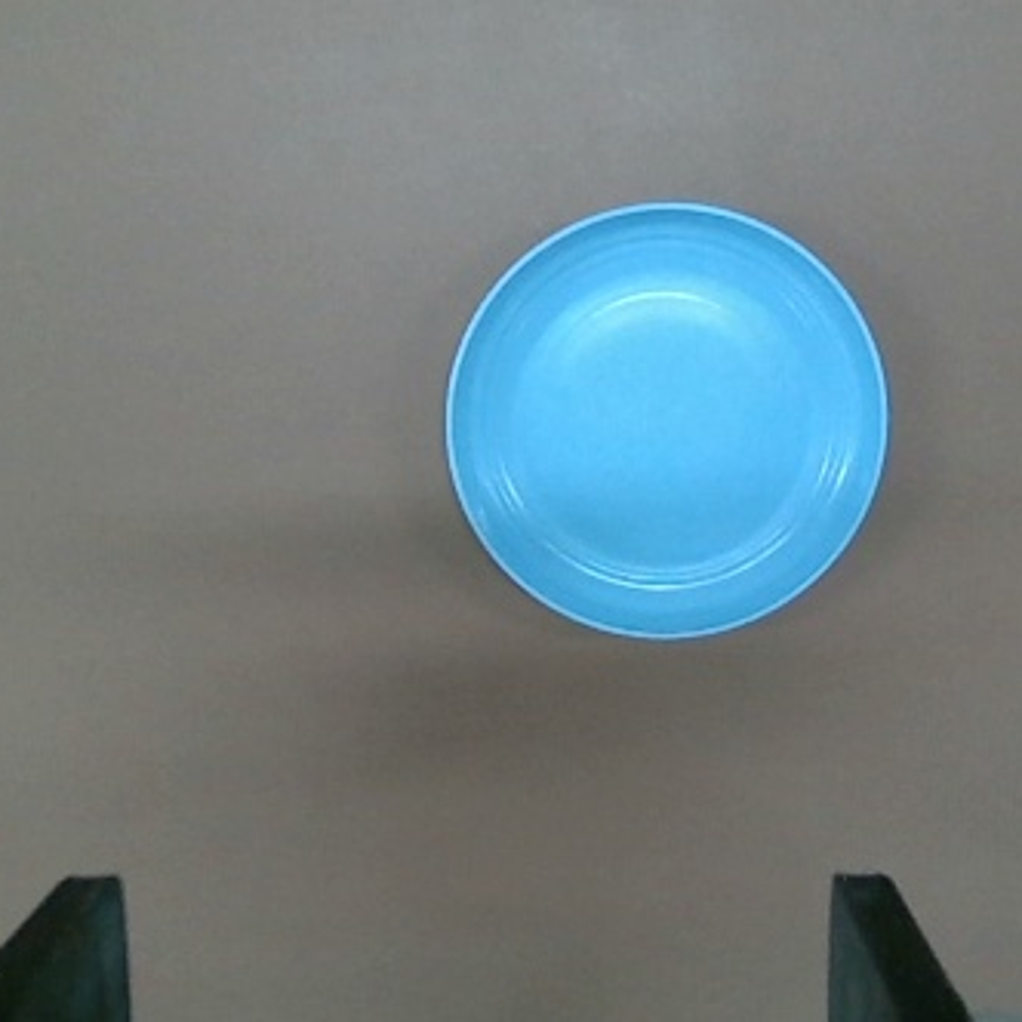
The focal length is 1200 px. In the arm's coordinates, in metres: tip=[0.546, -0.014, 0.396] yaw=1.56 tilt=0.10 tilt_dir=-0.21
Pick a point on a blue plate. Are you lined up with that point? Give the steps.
Blue plate: at (666, 407)
Where the gripper would land: (552, 425)
Error right in the image ≈ 0.053 m
Error up in the image ≈ 0.007 m
Image right, in the arm's axes = (cos(yaw), sin(yaw)) = (cos(1.56), sin(1.56)) = (0.011, 1.000)
Image up, in the arm's axes = (-sin(yaw), cos(yaw)) = (-1.000, 0.011)
Move = error right · image right + error up · image up = 0.053 · (0.011, 1.000) + 0.007 · (-1.000, 0.011) = (-0.006, 0.053) m
Target = tip + move = (0.546, -0.014) + (-0.006, 0.053) = (0.540, 0.039) m
Distance to move = √((-0.006)² + 0.053²) = 0.053 m
Lined up (within 0.02 m)? 0.053 ≥ 0.02, so no
